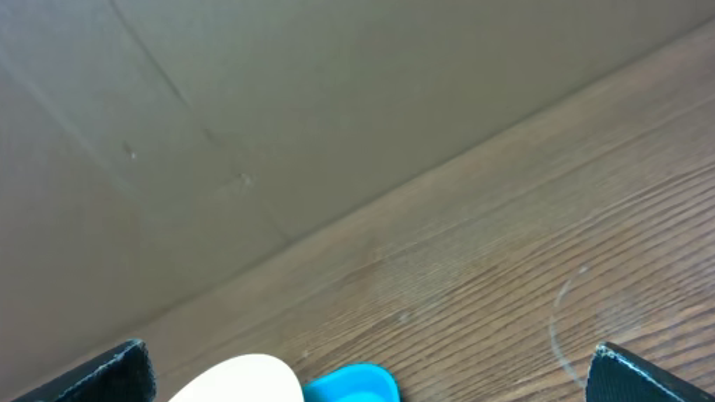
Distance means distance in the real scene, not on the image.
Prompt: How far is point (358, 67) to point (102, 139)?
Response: around 33.9 cm

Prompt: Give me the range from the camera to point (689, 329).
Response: around 25.4 cm

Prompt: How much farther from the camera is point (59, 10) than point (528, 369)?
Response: around 22.5 cm

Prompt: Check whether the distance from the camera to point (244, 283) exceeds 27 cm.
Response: yes

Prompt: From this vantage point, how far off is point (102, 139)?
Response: around 58.4 cm

